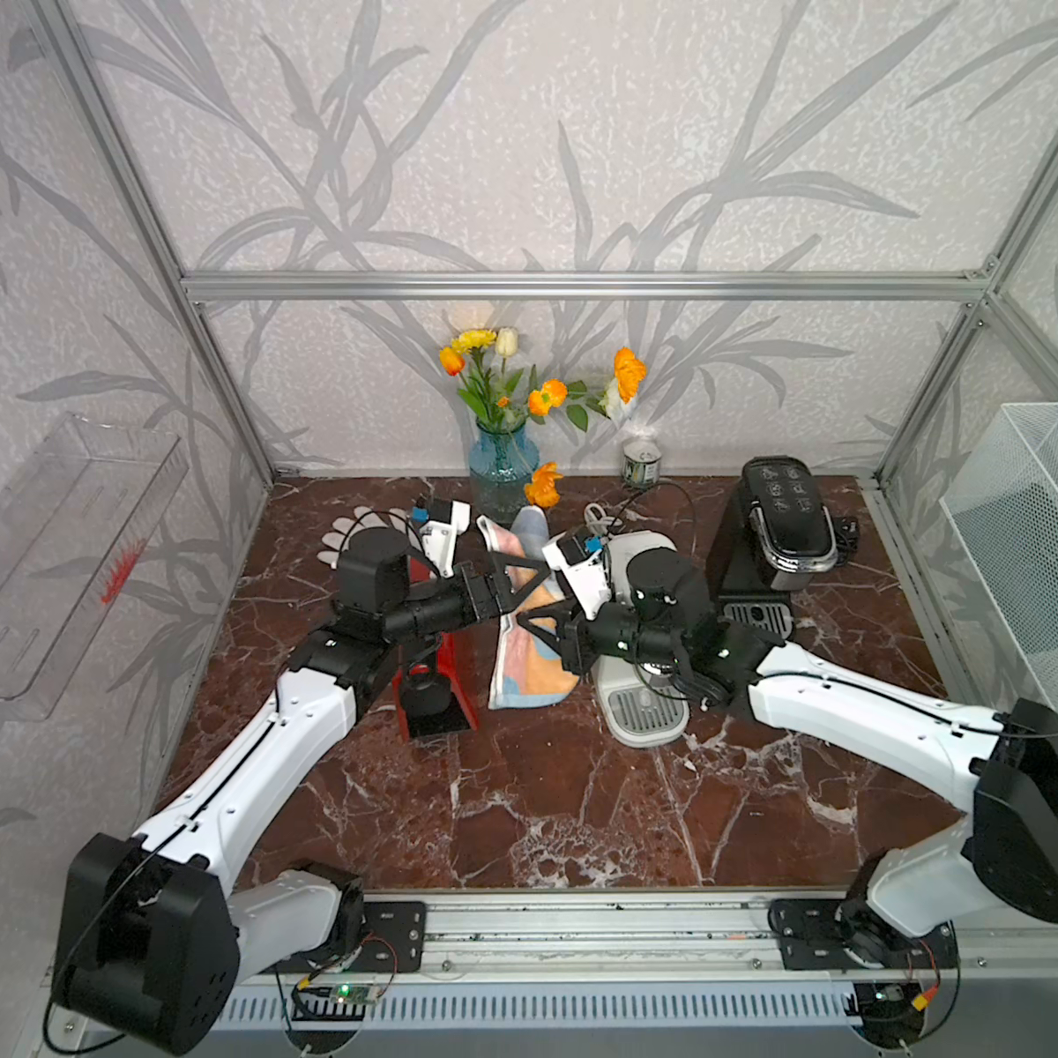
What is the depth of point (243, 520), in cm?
120.0
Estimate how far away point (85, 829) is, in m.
0.797
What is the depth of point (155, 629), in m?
0.942
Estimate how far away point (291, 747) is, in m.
0.501
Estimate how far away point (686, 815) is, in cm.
84.4
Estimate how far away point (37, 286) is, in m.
0.722
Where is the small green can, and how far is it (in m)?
(642, 461), 1.180 m
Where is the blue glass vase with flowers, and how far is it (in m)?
(506, 479), 1.078 m
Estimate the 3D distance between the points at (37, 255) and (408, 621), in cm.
58.9
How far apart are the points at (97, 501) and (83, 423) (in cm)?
9.4
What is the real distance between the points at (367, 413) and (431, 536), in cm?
54.2
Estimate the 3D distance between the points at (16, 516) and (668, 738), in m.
0.825
